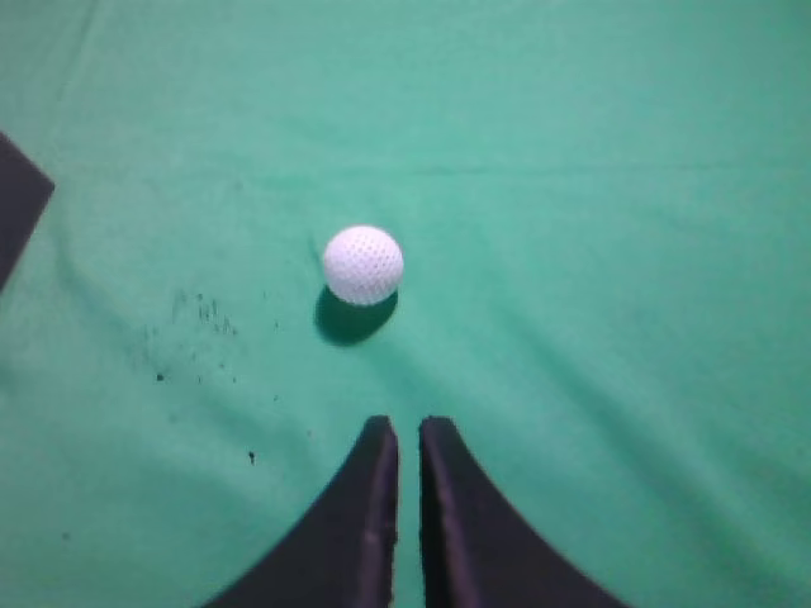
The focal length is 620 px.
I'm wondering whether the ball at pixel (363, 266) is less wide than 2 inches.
Yes

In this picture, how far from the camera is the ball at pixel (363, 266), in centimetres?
29.1 centimetres, roughly.

